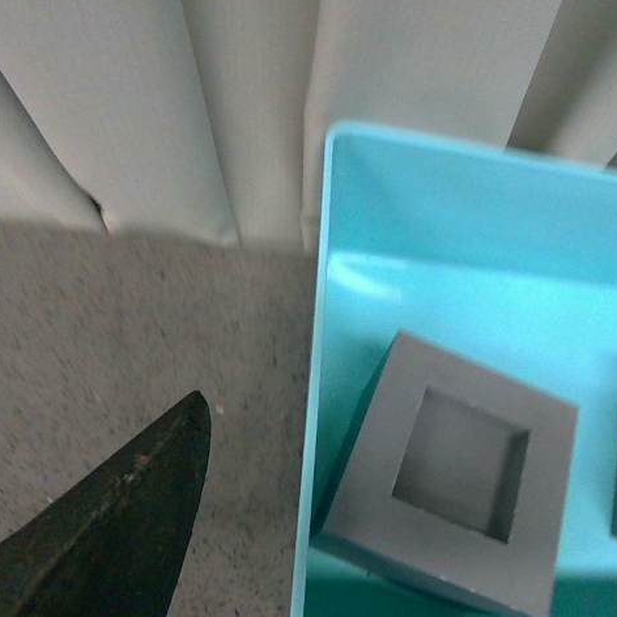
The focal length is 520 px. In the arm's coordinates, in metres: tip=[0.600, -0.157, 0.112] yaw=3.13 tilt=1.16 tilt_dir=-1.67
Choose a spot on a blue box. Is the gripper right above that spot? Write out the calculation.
Blue box: pixel (584, 280)
Going straight down, the gripper lands at: (334, 532)
Error right in the image ≈ 0.185 m
Error up in the image ≈ 0.196 m
Image right, in the arm's axes = (cos(yaw), sin(yaw)) = (cos(3.13), sin(3.13)) = (-1.000, 0.012)
Image up, in the arm's axes = (-sin(yaw), cos(yaw)) = (-0.012, -1.000)
Move = error right × image right + error up × image up = 0.185 × (-1.000, 0.012) + 0.196 × (-0.012, -1.000) = (-0.187, -0.194) m
Target = tip + move = (0.600, -0.157) + (-0.187, -0.194) = (0.413, -0.351) m
Length of the move = √((-0.187)² + (-0.194)²) = 0.269 m
Lined up (within 0.02 m)? 0.269 ≥ 0.02, so no
